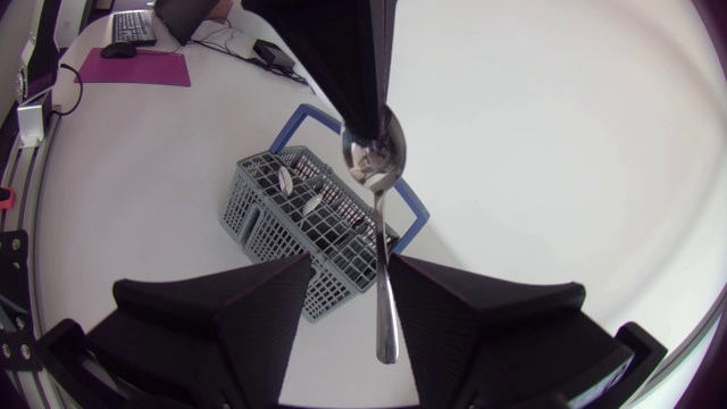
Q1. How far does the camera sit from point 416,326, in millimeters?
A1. 86 mm.

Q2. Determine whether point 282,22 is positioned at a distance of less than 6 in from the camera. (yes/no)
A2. yes

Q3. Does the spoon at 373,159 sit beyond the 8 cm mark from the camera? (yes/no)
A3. yes

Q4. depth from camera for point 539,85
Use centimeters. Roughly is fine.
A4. Its depth is about 53 cm.

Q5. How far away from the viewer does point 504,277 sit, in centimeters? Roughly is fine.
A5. 63 cm from the camera.

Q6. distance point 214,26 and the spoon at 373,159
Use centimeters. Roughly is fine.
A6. That's roughly 145 cm.

